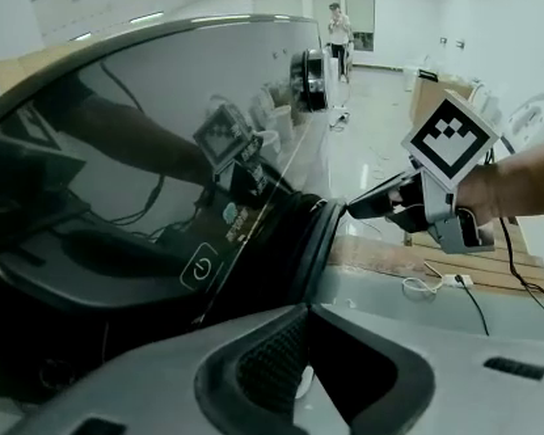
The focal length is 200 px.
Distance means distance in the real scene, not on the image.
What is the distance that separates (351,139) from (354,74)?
3.238 meters

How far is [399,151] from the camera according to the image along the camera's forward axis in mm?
1704

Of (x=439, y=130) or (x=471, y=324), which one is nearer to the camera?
(x=439, y=130)

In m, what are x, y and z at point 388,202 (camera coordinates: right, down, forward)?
(0.128, -0.016, 0.194)

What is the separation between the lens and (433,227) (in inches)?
6.56

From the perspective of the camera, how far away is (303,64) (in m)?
0.148

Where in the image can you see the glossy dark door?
(104,219)

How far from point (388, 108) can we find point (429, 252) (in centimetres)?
253.1

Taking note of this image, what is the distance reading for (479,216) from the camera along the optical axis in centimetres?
14.2

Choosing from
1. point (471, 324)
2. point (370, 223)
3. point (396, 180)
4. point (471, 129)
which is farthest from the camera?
point (370, 223)

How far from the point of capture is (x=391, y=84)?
3.033m

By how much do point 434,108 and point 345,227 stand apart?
4.022ft

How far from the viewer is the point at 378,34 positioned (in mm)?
3244

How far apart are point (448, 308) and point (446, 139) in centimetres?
87.6

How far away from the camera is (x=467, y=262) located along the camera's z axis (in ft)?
2.453

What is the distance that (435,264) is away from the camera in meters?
0.778

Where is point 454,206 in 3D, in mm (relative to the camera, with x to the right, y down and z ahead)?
(164, -9, 135)

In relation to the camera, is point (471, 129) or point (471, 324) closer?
point (471, 129)
